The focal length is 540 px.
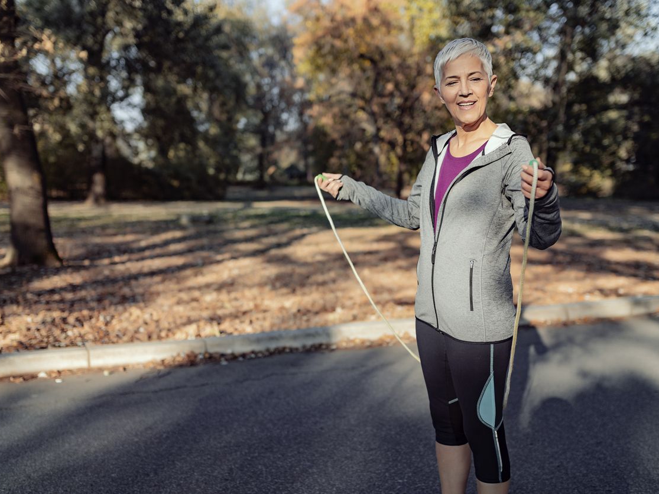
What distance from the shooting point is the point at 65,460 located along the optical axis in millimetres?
3302

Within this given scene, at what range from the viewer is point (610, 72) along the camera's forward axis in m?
19.1

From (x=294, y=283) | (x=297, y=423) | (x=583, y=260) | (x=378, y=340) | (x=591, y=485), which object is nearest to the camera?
(x=591, y=485)

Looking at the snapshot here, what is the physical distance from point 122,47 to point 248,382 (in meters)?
15.6

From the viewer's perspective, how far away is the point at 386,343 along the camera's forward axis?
221 inches

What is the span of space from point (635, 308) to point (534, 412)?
347 cm

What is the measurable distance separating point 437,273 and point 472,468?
1.72 m

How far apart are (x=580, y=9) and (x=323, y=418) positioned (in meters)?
13.8

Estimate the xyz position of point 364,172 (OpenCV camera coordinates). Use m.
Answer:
(2.13, -4.46, 32.74)

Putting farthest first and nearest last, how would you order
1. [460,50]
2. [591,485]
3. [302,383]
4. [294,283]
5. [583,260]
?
[583,260]
[294,283]
[302,383]
[591,485]
[460,50]

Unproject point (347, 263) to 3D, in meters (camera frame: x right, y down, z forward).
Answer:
(0.30, 0.29, 9.32)

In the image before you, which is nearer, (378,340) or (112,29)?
(378,340)

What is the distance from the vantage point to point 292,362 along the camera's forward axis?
5.08 metres

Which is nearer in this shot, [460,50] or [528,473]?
[460,50]

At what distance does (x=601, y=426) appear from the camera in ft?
12.1

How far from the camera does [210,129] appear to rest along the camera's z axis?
1323 inches

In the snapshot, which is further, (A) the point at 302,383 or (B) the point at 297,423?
(A) the point at 302,383

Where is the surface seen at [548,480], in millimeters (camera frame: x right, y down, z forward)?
(1231, 1310, 3070)

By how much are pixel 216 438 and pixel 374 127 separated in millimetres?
20619

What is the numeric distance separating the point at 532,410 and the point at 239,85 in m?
21.5

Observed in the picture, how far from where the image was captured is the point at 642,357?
503 centimetres

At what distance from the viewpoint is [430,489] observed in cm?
298

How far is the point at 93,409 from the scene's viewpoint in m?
4.04
